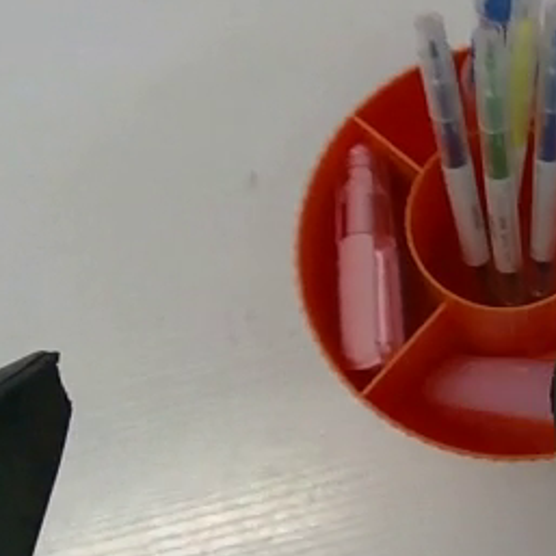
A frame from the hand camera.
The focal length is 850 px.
> Edge to edge, how wide is the pink marker @ [371, 278] (cm)?
2.1 cm.
> Check the length of the pink marker @ [371, 278]. Measure in cm.
8.4 cm.
> Estimate depth: the pink marker @ [371, 278]. Measure in cm.
30.3 cm.
